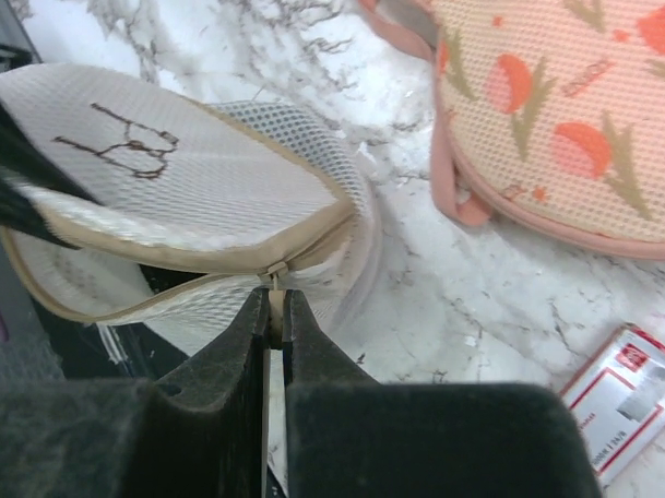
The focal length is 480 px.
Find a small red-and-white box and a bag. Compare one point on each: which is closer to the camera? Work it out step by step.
Small red-and-white box: at (636, 386), depth: about 21.3 cm
Bag: at (227, 187), depth: about 16.5 cm
Comparison: 16.5 < 21.3
Answer: bag
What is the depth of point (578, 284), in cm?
24.1
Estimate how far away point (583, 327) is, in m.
0.238
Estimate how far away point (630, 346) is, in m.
0.216
